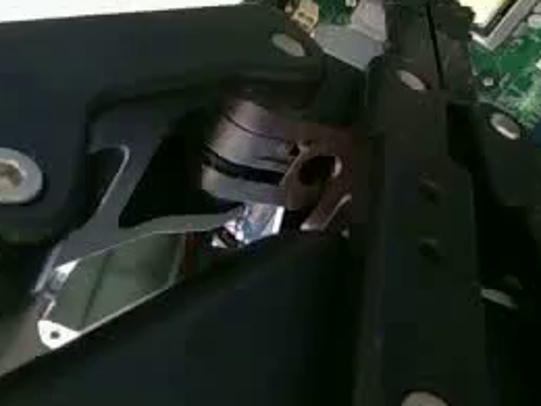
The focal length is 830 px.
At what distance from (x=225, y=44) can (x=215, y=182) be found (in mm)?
20

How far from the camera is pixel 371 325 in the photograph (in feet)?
0.238

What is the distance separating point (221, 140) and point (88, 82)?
2.6cm

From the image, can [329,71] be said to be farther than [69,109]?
Yes

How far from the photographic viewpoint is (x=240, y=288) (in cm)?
8.0

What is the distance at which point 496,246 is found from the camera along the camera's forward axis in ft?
0.339

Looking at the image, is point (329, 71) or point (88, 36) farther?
point (329, 71)

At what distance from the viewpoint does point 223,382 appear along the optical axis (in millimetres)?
71

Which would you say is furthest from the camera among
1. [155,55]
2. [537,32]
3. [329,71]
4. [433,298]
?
[537,32]

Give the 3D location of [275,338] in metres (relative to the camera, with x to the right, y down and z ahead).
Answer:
(0.001, 0.012, 0.076)

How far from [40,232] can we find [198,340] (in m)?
0.016

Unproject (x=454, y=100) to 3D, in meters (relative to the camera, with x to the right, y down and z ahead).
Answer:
(0.029, -0.016, 0.128)

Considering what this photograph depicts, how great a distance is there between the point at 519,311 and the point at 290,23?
52mm

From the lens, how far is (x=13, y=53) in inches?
3.50

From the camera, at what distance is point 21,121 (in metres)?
0.081

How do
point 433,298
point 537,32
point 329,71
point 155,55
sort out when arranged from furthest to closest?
point 537,32 → point 329,71 → point 155,55 → point 433,298

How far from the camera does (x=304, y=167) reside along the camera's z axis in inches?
4.55

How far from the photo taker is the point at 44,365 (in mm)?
66

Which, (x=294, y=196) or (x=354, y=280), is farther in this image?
(x=294, y=196)

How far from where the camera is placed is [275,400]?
7.1cm

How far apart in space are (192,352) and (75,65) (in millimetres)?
37

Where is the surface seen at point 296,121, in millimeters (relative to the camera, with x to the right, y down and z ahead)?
(4, -11, 111)
